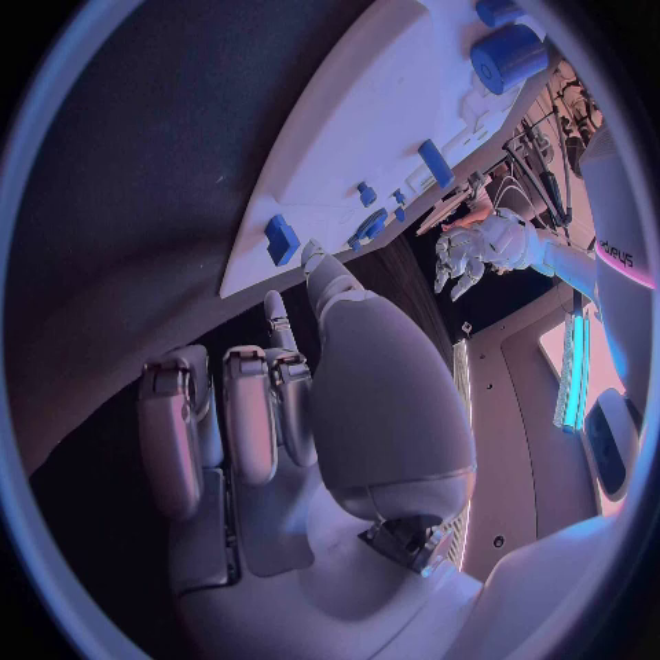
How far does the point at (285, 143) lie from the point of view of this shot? 0.08 meters or so.
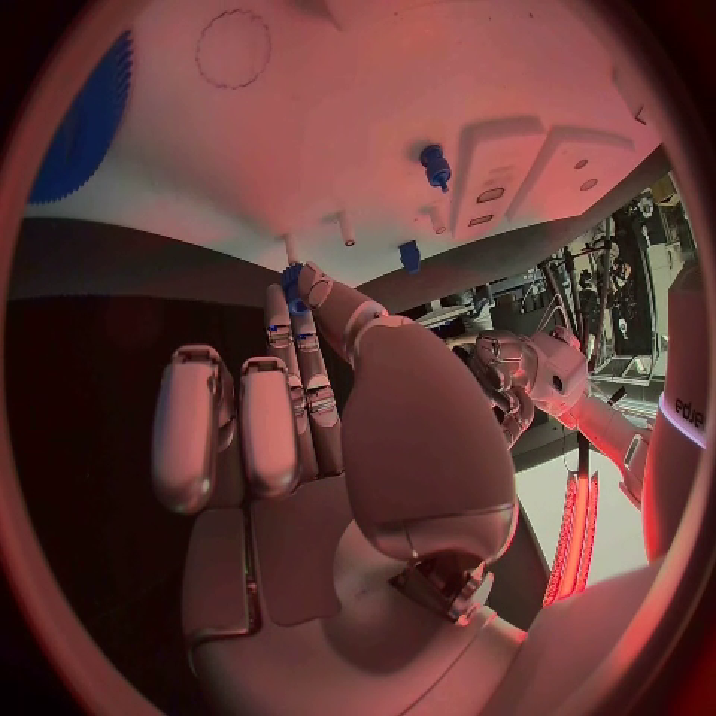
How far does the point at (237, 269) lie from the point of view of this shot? 0.15 meters or so.
